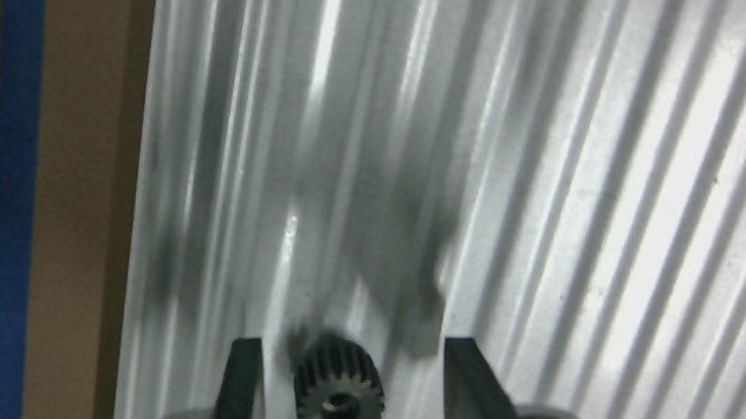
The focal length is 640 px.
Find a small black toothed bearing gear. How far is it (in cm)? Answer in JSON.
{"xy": [340, 398], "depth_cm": 15.7}
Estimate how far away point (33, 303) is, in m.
0.164
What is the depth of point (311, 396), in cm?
15.1
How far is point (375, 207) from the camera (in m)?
0.152
